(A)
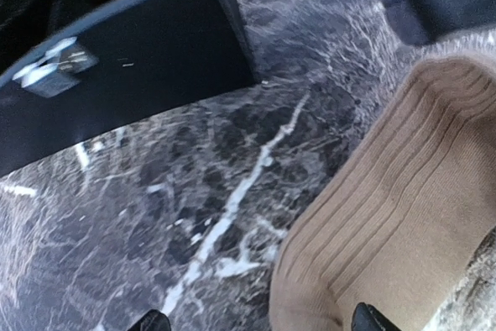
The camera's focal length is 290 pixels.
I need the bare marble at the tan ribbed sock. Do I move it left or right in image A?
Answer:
right
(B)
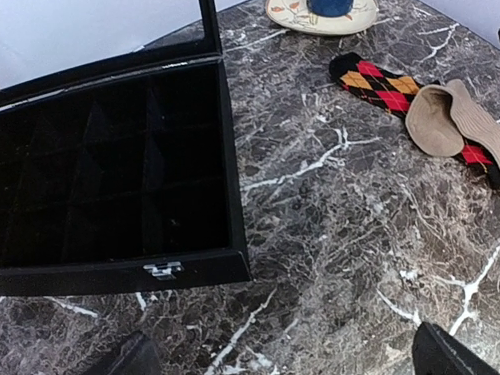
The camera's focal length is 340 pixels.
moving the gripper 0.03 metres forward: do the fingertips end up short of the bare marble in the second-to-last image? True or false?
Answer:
true
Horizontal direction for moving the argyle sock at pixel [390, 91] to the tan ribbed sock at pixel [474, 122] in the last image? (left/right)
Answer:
right
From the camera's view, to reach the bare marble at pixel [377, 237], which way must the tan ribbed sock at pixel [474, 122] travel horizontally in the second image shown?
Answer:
left
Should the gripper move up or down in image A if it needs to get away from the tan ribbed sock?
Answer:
down
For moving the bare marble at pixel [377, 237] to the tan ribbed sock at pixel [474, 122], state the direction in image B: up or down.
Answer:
up
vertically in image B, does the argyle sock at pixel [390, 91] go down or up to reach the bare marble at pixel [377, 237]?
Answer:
down
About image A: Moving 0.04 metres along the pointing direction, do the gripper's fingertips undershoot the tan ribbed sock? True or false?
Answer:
false
